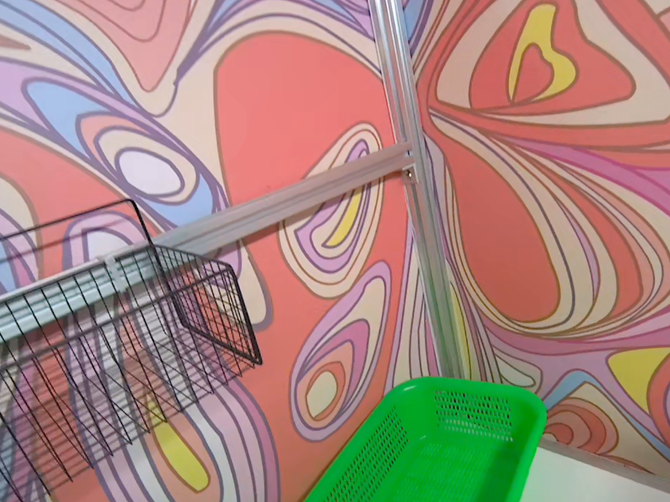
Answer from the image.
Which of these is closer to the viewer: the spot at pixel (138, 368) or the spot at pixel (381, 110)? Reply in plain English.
The spot at pixel (138, 368) is closer to the camera.
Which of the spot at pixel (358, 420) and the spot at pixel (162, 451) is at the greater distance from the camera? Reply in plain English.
My answer is the spot at pixel (358, 420).
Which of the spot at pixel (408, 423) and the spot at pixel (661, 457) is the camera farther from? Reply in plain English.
I'd go with the spot at pixel (408, 423).
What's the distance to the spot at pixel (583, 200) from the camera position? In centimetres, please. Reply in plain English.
I'd say 57.5 cm.
